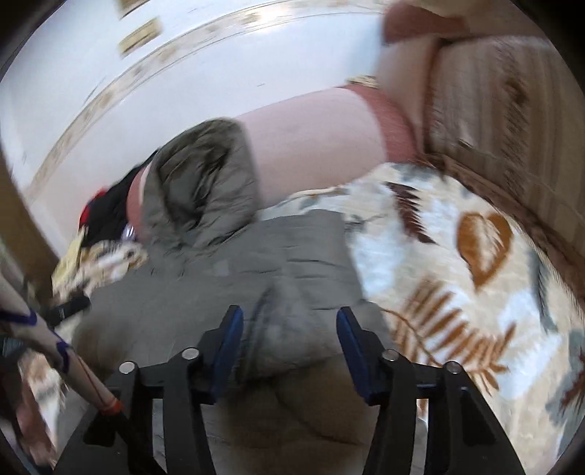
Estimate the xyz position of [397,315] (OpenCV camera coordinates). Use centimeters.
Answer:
(11.6, 6.8, 21.4)

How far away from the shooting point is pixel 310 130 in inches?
17.30

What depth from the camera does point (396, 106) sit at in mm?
440

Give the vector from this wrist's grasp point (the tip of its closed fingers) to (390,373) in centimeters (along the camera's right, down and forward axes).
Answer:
(3.4, 0.6, -6.5)

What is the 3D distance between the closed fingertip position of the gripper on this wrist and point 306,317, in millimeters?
72

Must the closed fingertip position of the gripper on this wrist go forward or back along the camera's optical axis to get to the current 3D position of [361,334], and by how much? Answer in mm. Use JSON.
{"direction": "back", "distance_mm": 40}

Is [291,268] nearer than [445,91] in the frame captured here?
Yes

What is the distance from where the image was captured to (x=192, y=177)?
1.349 ft

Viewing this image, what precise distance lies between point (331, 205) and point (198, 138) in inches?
11.88

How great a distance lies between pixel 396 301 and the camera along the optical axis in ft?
0.740

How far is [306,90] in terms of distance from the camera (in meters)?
0.596

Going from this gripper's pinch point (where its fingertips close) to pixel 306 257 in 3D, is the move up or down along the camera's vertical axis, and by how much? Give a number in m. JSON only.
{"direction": "up", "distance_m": 0.031}

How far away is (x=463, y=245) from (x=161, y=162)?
0.534m

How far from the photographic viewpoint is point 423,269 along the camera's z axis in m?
0.220

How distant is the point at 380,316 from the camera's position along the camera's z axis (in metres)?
0.195

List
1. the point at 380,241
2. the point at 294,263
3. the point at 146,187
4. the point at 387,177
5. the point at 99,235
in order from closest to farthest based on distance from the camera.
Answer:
the point at 294,263 → the point at 380,241 → the point at 146,187 → the point at 387,177 → the point at 99,235

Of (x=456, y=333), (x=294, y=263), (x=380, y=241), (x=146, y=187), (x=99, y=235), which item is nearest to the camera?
(x=456, y=333)

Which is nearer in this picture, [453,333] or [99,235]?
[453,333]

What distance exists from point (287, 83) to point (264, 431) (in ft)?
2.692

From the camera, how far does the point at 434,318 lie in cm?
18.4

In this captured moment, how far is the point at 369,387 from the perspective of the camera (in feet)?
0.207

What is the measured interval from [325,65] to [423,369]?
811mm

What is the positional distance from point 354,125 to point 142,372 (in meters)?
0.535

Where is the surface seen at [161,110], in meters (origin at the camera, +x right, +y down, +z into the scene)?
(-0.439, -0.491, 0.568)

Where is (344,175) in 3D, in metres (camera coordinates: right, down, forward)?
(0.126, -0.173, 0.476)

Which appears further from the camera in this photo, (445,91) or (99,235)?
(99,235)

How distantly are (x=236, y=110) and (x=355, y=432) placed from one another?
81.1 centimetres
